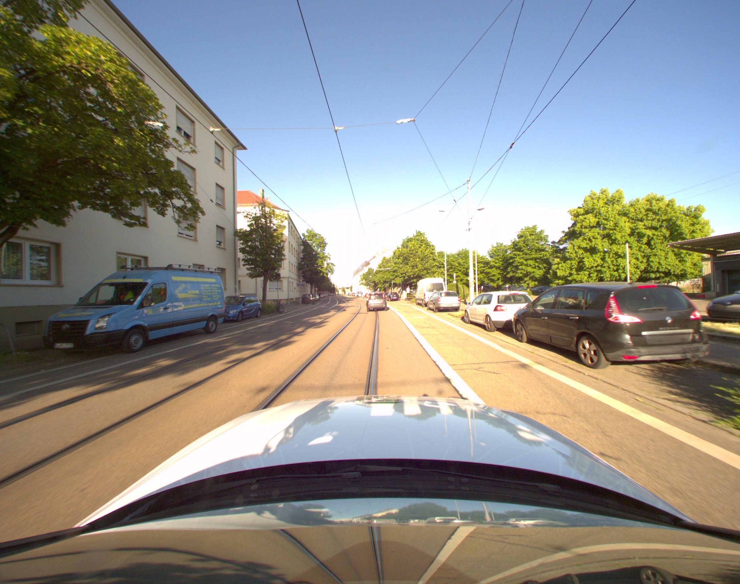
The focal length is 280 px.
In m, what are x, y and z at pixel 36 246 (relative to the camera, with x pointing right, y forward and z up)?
(-12.26, 10.02, 1.57)

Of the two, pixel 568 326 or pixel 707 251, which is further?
pixel 707 251

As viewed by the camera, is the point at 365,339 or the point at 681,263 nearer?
the point at 365,339

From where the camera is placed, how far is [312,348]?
779 centimetres

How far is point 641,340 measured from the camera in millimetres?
4809

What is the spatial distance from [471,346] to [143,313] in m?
9.82

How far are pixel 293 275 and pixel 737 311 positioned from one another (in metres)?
48.4

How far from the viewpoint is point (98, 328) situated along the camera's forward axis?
741 centimetres

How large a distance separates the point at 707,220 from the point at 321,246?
173 feet

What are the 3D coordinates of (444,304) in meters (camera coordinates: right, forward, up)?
(4.59, 18.47, -0.96)

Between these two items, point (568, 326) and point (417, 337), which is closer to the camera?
point (568, 326)

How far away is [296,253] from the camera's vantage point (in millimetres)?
54157

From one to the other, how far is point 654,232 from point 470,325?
36.7 meters

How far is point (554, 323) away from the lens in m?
6.45

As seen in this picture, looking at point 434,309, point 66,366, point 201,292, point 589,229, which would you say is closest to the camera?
point 66,366

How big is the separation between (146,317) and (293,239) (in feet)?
141

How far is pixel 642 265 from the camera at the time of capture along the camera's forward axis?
31860 mm

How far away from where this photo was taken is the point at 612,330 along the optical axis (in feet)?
16.3

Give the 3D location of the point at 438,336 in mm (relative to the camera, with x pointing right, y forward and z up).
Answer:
(2144, 9313, -1518)

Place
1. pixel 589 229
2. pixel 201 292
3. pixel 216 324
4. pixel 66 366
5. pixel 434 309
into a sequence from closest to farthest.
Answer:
pixel 66 366 < pixel 201 292 < pixel 216 324 < pixel 434 309 < pixel 589 229

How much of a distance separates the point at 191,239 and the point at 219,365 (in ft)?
51.5

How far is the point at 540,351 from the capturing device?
6.77 m

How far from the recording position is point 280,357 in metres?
6.65
